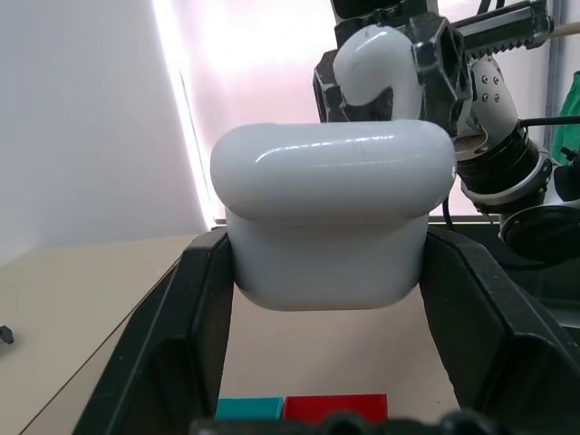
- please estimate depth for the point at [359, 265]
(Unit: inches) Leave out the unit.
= 3.4
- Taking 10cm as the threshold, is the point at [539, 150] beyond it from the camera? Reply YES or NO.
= YES
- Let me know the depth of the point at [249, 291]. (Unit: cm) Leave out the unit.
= 9.1
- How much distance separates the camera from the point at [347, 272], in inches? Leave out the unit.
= 3.4
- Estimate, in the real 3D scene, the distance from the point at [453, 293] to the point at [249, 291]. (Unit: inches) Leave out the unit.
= 1.9
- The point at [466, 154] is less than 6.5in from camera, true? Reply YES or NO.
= NO
